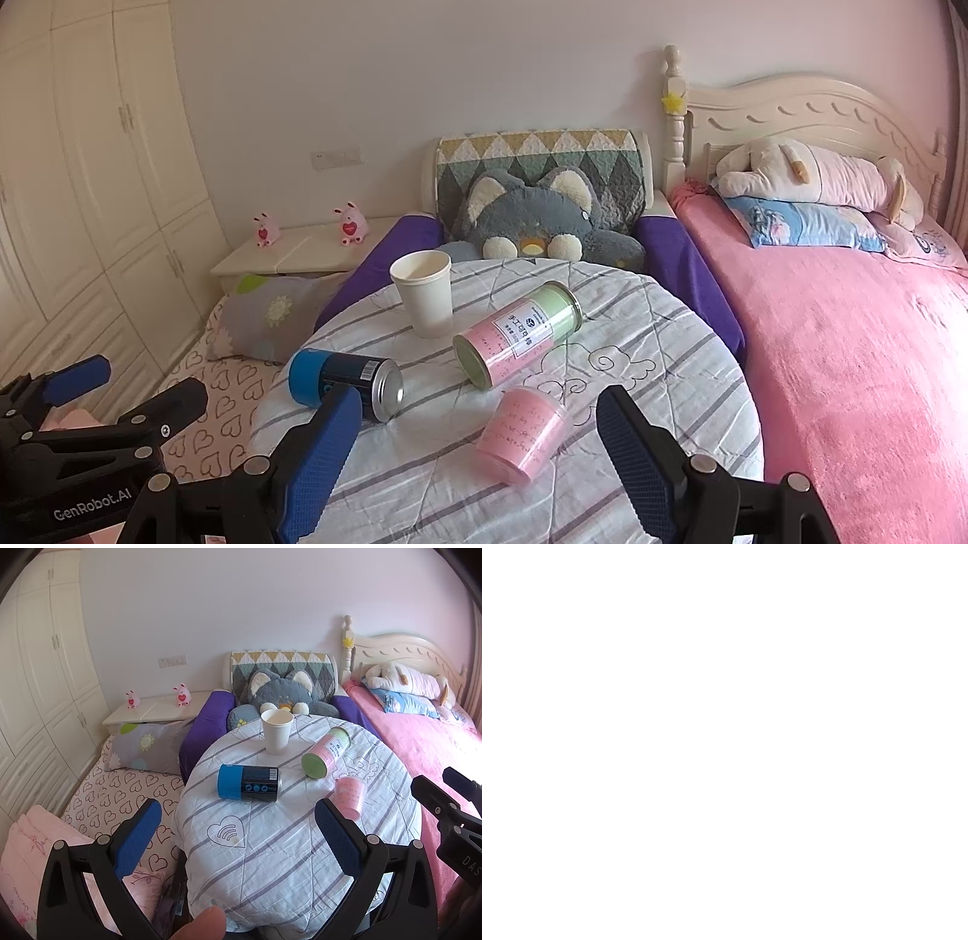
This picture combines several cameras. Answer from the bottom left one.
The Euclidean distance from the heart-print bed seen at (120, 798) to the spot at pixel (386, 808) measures 1.156 m.
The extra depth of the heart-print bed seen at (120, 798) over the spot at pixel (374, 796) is 0.583 m.
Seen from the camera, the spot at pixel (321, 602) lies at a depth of 0.850 m.
